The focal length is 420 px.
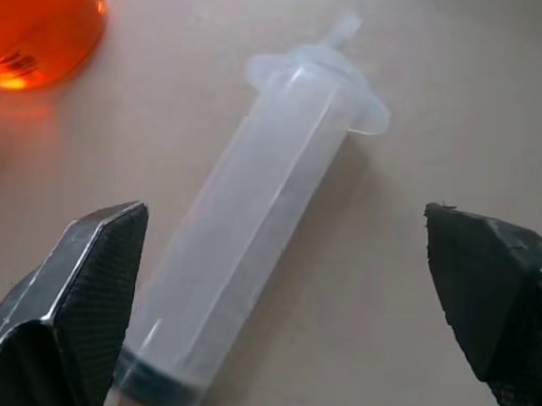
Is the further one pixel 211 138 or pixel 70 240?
pixel 211 138

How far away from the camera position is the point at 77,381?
61mm

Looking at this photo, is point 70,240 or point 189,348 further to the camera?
point 189,348

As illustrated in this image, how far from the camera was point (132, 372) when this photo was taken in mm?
124

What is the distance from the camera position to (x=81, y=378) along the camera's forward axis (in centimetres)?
6.2

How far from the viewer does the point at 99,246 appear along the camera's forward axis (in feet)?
0.23

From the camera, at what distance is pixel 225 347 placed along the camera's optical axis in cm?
13.0

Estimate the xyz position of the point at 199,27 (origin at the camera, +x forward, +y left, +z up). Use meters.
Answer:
(0.193, 0.034, 0.082)

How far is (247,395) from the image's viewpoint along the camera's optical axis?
130 mm

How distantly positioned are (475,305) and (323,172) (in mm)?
76

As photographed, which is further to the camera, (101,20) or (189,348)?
(101,20)

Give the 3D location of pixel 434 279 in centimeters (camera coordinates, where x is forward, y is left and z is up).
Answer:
(9.8, -3.7, -1.8)

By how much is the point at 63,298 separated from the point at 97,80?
6.23 inches

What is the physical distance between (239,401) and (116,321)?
7.0 cm

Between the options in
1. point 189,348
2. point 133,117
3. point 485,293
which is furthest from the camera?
point 133,117

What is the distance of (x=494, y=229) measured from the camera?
0.253ft

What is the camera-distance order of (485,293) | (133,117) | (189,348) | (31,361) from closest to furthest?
(31,361)
(485,293)
(189,348)
(133,117)

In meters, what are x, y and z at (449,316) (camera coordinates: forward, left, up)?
(0.091, -0.038, -0.024)

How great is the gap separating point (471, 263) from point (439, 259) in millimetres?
14

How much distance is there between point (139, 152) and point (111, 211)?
0.292ft

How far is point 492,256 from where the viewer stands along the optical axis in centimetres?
7.6

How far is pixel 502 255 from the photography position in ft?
0.24

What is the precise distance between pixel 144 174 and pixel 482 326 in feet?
0.42
